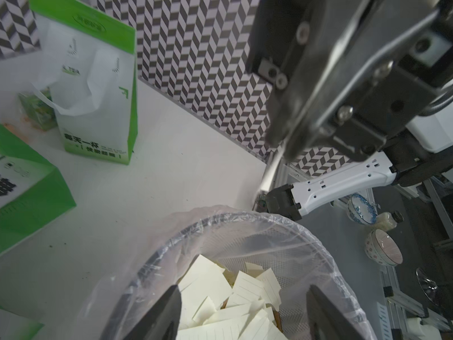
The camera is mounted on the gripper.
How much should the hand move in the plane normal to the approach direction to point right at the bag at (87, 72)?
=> left 8.8 in, up 3.8 in
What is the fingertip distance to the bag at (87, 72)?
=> 14.2 in
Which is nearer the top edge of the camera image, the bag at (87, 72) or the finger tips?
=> the bag at (87, 72)
